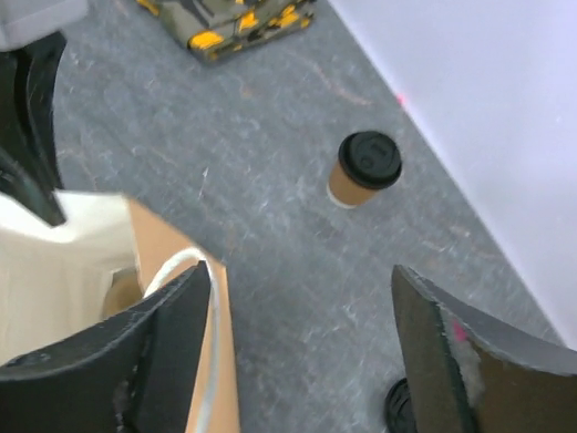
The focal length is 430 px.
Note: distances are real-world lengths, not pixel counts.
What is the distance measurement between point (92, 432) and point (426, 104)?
758mm

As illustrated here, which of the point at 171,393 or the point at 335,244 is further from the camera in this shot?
the point at 335,244

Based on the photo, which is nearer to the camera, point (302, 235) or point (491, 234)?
point (302, 235)

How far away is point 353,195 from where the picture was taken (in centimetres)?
60.0

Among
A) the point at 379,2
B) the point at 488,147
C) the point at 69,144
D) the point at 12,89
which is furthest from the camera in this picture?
the point at 379,2

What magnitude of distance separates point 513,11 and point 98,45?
0.588 metres

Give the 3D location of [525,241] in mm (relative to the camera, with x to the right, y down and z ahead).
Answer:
(377, 41, 669)

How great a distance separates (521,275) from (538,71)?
31.7cm

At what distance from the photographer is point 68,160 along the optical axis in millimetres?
559

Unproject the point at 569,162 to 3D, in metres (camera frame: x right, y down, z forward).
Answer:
(0.383, -0.074, 0.570)

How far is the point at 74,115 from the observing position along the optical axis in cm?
58.7

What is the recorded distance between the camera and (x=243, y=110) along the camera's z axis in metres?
0.668

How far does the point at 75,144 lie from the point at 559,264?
0.708 metres

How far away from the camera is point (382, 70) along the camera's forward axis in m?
0.789

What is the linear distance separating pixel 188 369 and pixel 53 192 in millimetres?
177

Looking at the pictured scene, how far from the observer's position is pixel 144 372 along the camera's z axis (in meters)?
0.090

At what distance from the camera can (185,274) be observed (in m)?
0.139

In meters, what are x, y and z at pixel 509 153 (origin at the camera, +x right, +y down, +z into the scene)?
(0.336, -0.096, 0.641)

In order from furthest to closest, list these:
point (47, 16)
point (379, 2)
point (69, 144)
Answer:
1. point (379, 2)
2. point (69, 144)
3. point (47, 16)

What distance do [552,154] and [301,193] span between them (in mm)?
356

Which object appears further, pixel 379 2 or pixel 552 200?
pixel 379 2

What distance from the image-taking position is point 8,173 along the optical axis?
0.235 m

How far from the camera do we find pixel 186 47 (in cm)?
66.6
